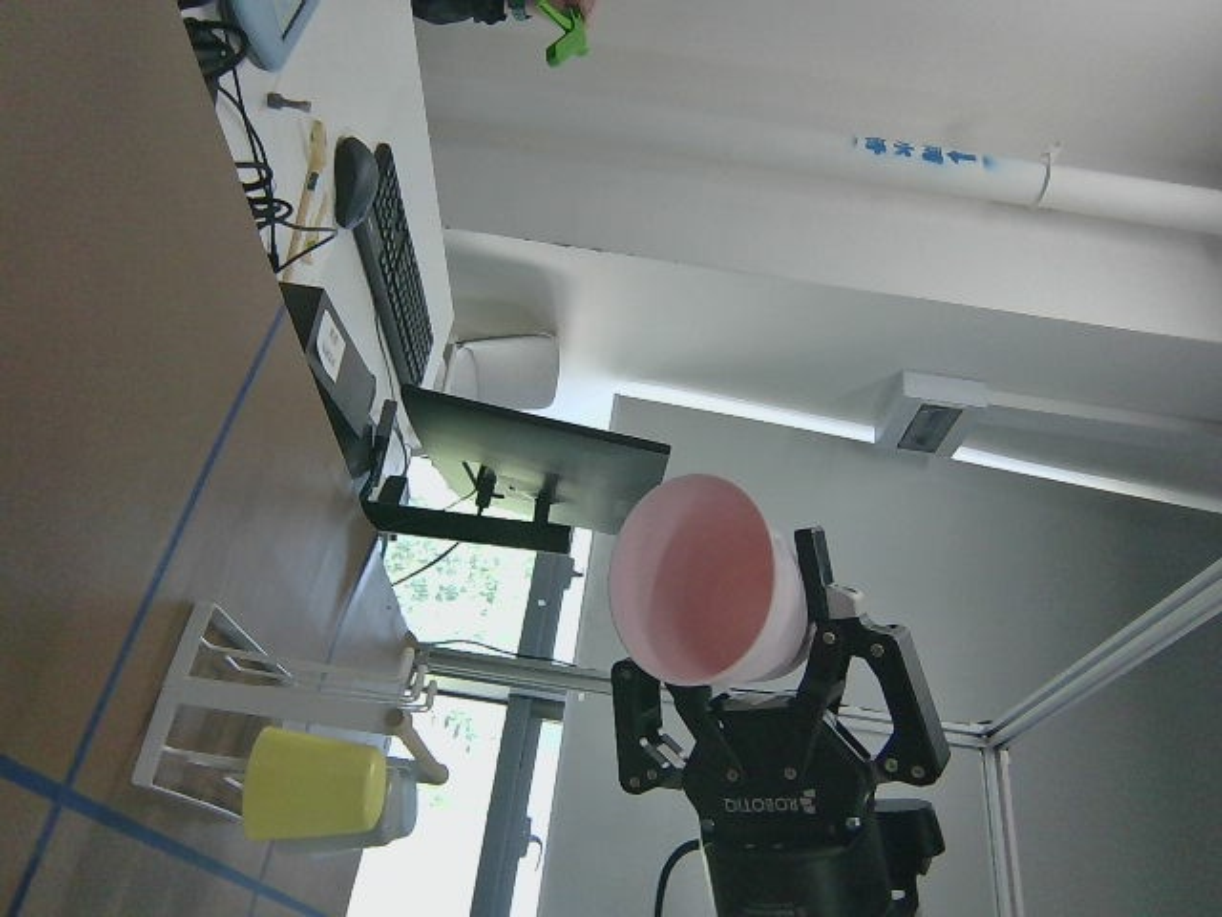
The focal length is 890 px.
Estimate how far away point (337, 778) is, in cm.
60.4
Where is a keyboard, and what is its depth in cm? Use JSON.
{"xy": [384, 237], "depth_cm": 122.9}
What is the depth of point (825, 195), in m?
2.447
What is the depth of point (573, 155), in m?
2.468
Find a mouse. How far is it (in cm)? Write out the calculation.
Location: (354, 157)
Edges: (356, 138), (356, 224)
Apparent size = 224 − 138 = 86 px
Physical size ≈ 10.1 cm
Distance = focal length × physical size / apparent size = 890 × 10.1 / 86 = 104.5 cm
